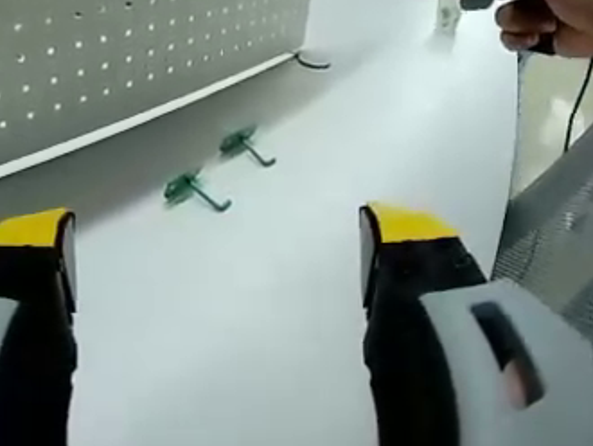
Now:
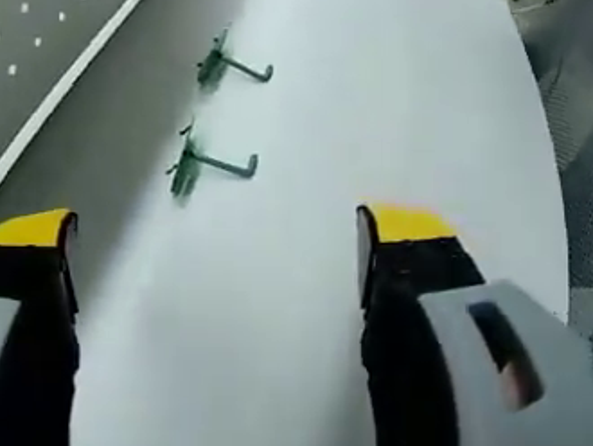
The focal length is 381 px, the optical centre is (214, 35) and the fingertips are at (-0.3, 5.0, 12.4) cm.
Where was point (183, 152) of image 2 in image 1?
[183, 178]
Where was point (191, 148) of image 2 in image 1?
[192, 180]
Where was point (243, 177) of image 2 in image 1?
[217, 210]
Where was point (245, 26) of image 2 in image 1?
[275, 130]
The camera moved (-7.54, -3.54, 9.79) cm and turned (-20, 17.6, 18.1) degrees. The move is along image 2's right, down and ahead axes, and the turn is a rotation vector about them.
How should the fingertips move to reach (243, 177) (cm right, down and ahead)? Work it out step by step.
In image 1: (217, 210)
Lens distortion: significant, but it mostly cancels in the depth
Corrected for the turn = (217, 210) rotated by (20, -17.6, -18.1) degrees = (134, 79)
Shift in x = 134 - 243 = -109 px
Pixels from centre = 134 - 214 = -80 px
Depth = (focal length * move right - pixels from centre * move ahead) / shift = (381 * (-7.54) - (-80) * 9.79) / (-109) = (-2872.74 - (-783.2)) / (-109) = -2089.54 / (-109) = 19.2 cm
Right of the camera ≈ 1.5 cm
Down from the camera ≈ 7.5 cm
From the fingertips = (right, down, depth) - fingertips = (1.5, 7.5, 19.2) - (-0.3, 5.0, 12.4) = (1.8, 2.5, 6.8) cm
Would the fingertips close on that exact spot? no
